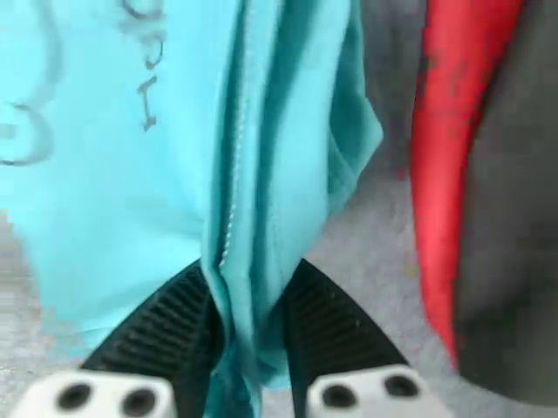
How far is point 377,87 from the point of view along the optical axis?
16.0 cm

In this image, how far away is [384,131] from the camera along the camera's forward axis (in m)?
0.17

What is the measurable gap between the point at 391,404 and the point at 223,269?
0.188 feet

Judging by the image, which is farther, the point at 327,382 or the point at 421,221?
the point at 421,221

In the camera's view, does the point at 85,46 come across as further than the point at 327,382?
Yes

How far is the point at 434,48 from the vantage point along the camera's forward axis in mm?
139

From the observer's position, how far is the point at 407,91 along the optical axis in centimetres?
16.0

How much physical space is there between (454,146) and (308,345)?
0.10m

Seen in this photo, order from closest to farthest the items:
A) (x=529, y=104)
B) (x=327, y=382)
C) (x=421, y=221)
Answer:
1. (x=327, y=382)
2. (x=529, y=104)
3. (x=421, y=221)

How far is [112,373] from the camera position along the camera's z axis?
78 millimetres

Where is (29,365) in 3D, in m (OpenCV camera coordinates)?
(-0.143, 0.094, 0.232)

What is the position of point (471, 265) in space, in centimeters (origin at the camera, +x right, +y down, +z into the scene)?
(7.5, 2.3, 15.2)

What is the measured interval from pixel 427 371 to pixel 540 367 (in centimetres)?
7.8

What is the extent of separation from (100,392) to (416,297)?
0.523 feet

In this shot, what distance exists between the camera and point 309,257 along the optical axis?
0.19 metres

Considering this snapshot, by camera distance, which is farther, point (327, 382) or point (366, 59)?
point (366, 59)

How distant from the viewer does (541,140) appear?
0.13 metres

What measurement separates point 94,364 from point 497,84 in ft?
0.49

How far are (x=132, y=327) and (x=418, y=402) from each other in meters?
0.06

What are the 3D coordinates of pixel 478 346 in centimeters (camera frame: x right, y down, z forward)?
(7.8, 5.4, 15.1)

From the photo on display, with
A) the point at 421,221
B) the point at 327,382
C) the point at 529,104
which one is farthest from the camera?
the point at 421,221

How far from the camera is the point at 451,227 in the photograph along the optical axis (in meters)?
0.16

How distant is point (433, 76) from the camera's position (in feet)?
0.47
